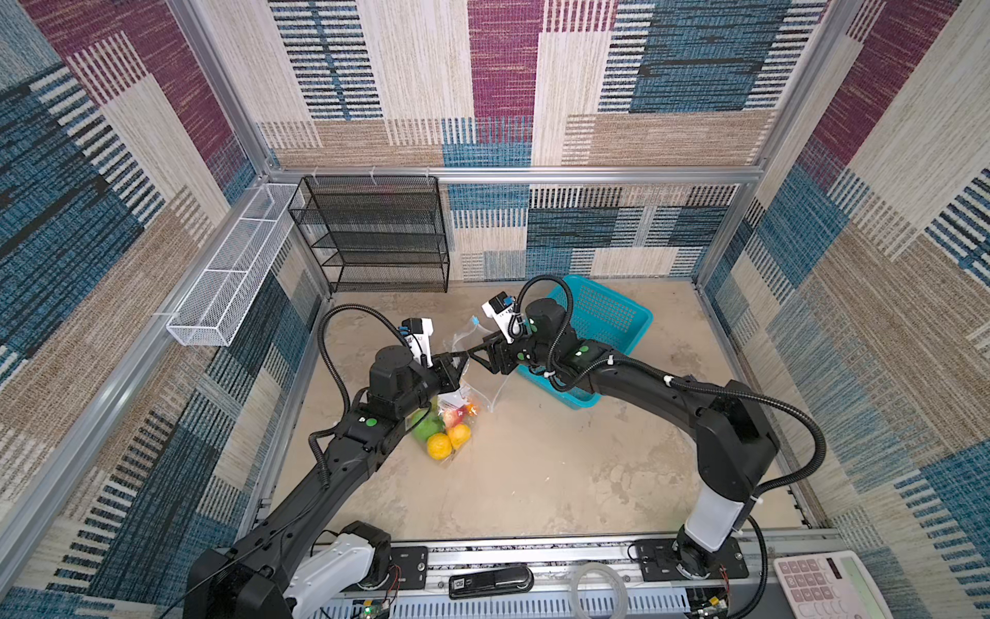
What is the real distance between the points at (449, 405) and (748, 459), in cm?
55.3
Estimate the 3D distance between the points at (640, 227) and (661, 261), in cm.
16.3
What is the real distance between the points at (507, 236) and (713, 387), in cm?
75.7
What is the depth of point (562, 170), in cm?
96.7
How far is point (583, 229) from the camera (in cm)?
112.8
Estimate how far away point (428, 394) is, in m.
0.668
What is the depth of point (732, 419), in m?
0.531
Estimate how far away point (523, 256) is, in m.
1.197
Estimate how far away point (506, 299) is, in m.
0.727
